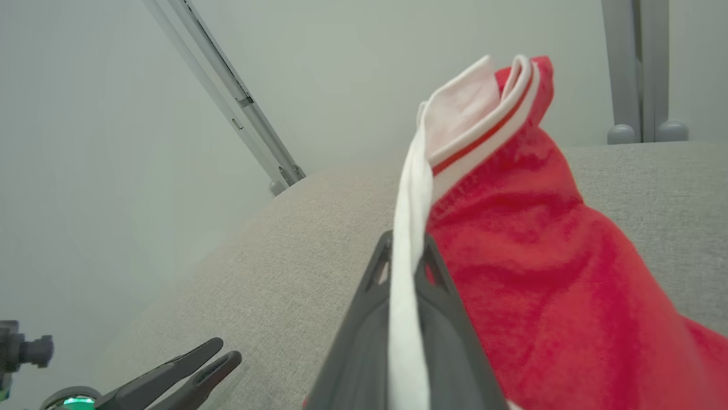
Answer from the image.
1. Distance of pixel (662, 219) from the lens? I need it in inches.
Approx. 7.8 in
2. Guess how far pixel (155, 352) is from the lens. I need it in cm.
Approx. 36.8 cm
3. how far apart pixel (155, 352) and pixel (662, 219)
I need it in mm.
Approx. 468 mm
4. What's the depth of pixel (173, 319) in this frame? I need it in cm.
Approx. 40.1 cm
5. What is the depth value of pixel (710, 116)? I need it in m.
Approx. 0.433 m
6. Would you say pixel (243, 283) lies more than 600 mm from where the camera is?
No
